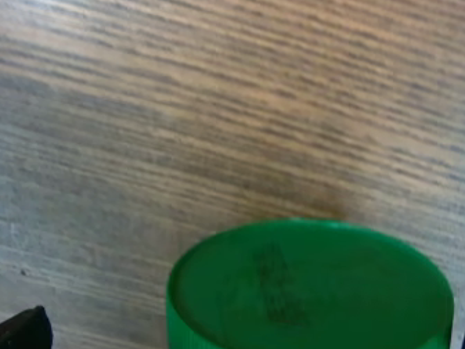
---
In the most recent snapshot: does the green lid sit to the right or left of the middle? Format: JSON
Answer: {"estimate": "right"}
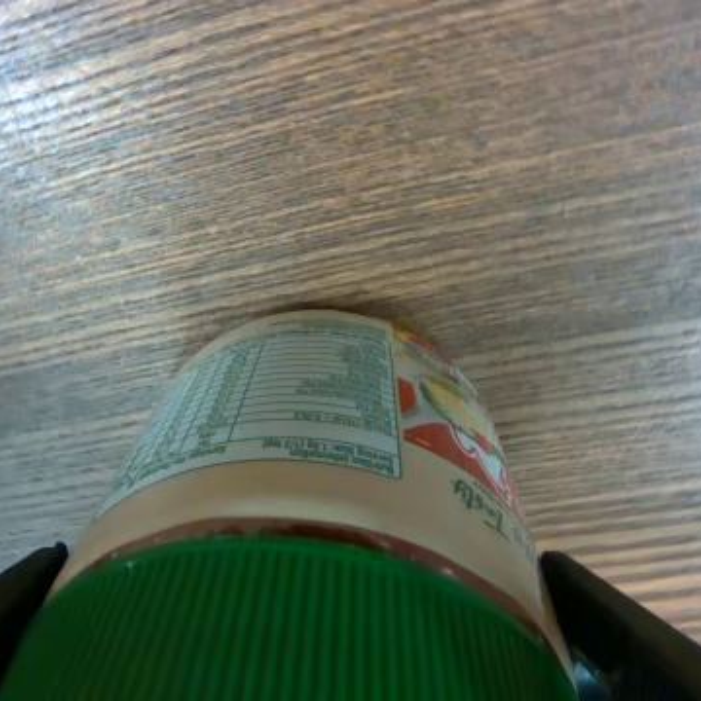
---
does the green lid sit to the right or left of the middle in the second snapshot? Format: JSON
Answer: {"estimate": "left"}
